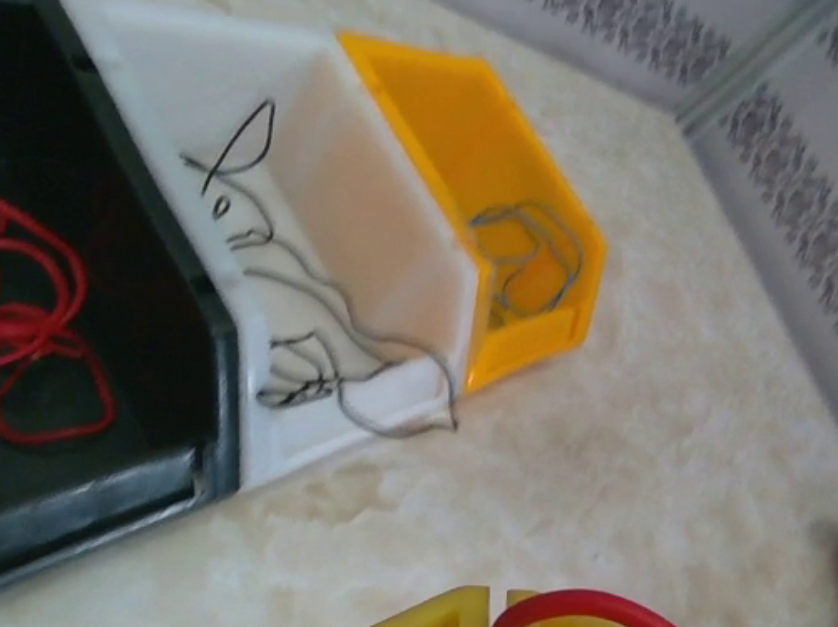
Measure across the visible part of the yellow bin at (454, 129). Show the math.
Physical size ≈ 18.0 cm
Edge pixels: (441, 53), (550, 355)
Size in pixels = √((550 − 441)² + (355 − 53)²) = 321 px
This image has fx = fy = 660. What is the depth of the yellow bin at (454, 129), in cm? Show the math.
Depth = focal length × physical size / size in pixels = 660 × 18.0 / 321 = 37.0 cm
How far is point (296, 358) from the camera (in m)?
0.309
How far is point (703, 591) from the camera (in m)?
0.424
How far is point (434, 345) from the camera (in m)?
0.311
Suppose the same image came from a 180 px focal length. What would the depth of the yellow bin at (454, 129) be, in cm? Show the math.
Depth = focal length × physical size / size in pixels = 180 × 18.0 / 321 = 10.1 cm
